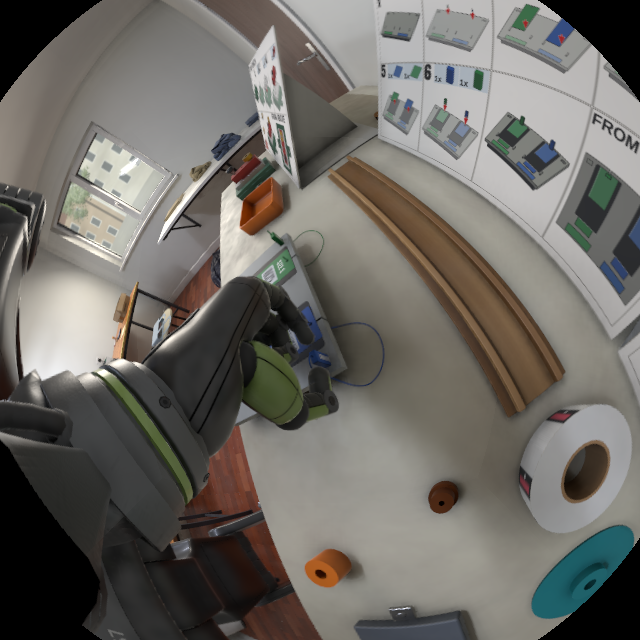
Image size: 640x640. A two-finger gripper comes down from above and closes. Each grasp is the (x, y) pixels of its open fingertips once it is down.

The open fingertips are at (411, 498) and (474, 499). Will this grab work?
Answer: Yes

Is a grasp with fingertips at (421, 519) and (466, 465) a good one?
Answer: Yes

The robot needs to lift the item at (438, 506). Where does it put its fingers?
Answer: [[416, 490], [471, 496]]

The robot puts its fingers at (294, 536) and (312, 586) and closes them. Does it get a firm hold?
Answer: No

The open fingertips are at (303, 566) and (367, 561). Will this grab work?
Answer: Yes

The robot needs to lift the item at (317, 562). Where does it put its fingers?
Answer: [[311, 546], [354, 580]]

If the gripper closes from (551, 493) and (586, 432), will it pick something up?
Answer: No

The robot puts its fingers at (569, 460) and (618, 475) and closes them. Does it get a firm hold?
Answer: Yes

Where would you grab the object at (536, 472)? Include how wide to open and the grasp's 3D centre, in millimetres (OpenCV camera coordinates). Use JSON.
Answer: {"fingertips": [[514, 505], [570, 394]], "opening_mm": 90, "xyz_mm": [161, 94, 89]}

